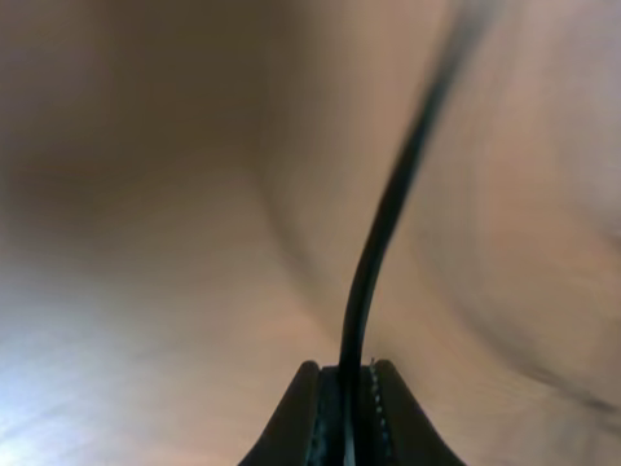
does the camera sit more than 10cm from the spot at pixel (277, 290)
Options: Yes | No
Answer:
Yes
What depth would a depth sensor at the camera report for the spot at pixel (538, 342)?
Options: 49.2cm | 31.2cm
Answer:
31.2cm
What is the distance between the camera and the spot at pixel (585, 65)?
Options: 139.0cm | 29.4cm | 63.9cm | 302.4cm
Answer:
29.4cm
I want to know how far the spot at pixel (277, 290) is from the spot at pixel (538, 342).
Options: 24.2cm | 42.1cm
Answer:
24.2cm
